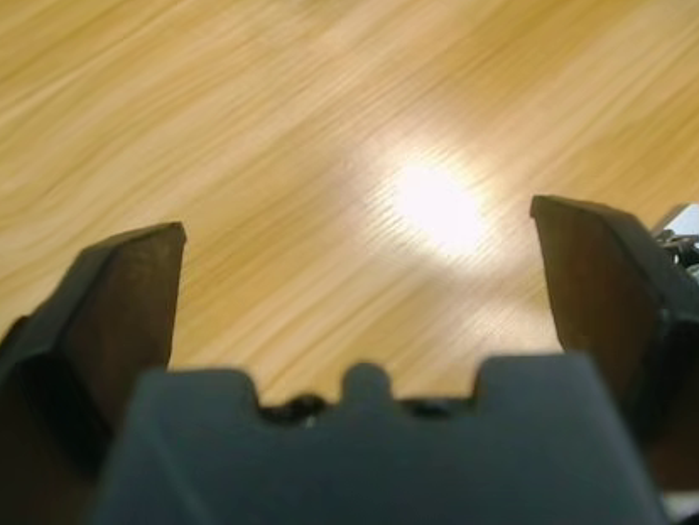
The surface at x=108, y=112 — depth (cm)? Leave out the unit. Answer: 28.2
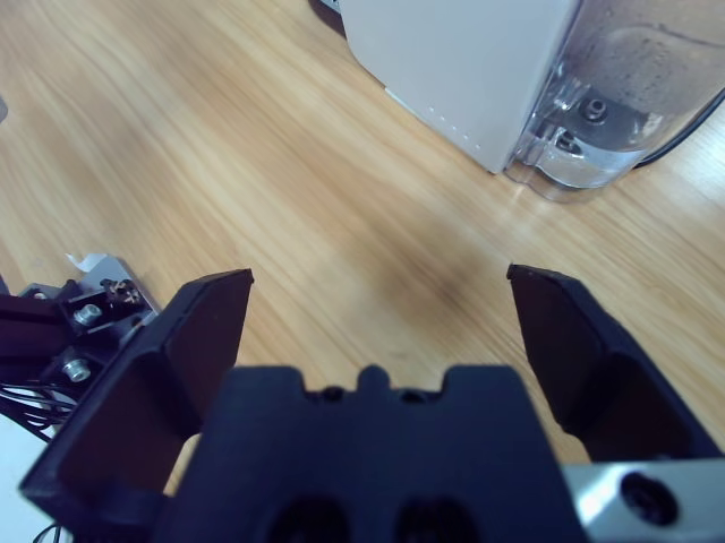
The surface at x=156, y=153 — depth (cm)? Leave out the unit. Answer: 31.2
